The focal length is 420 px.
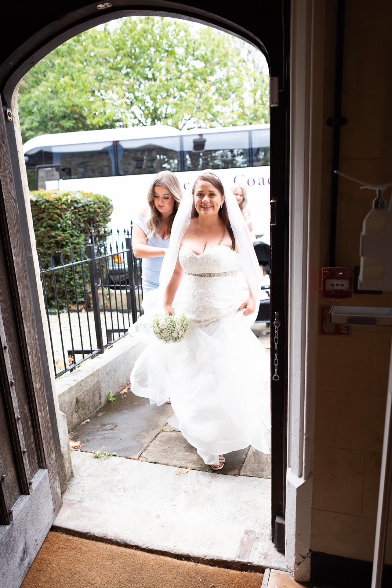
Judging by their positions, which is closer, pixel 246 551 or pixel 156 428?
pixel 246 551

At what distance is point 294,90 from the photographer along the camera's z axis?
1729mm

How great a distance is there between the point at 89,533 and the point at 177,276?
189 cm

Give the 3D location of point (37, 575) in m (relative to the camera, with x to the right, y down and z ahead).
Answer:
(-0.85, 1.52, 2.26)

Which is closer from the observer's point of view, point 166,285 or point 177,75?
point 166,285

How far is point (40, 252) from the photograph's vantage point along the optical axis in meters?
8.02

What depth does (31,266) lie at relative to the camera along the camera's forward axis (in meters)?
2.53

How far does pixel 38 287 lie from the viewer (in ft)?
8.60

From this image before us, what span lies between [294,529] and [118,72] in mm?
14254

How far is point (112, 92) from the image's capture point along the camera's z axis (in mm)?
13828

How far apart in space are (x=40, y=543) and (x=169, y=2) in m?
2.93

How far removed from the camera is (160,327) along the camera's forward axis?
10.3ft

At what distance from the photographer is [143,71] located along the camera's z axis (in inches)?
526

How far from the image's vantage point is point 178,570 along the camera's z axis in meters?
2.24

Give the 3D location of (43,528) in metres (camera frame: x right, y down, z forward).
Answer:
(-0.90, 1.38, 2.46)

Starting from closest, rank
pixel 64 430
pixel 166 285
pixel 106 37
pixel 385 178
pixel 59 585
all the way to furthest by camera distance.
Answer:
1. pixel 385 178
2. pixel 59 585
3. pixel 64 430
4. pixel 166 285
5. pixel 106 37

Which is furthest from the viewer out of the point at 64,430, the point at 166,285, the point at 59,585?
the point at 166,285

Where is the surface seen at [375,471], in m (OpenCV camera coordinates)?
(0.81, 0.80, 1.88)

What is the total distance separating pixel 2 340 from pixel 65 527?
4.12 feet

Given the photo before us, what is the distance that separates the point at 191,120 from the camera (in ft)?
47.2

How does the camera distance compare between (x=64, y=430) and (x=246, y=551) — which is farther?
(x=64, y=430)

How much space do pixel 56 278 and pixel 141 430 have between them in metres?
4.93

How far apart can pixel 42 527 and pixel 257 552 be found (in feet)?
4.09
